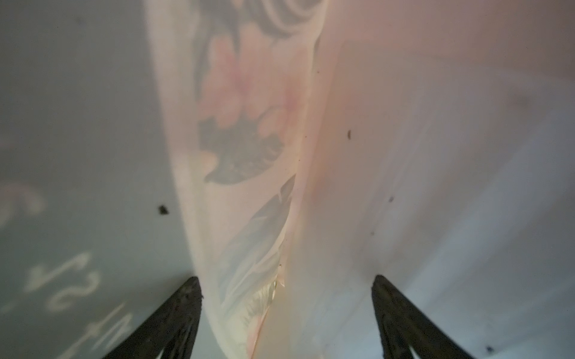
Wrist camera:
1. the point at (162, 300) or the point at (161, 331) nearer to camera
point at (161, 331)
2. the point at (213, 304) or the point at (182, 314) nearer to camera
point at (182, 314)
3. please estimate depth for the point at (185, 337)
Measure in mm. Leave out the unit.
83
4. Camera distance of the point at (389, 334) (mm)? Leave out the unit.
83
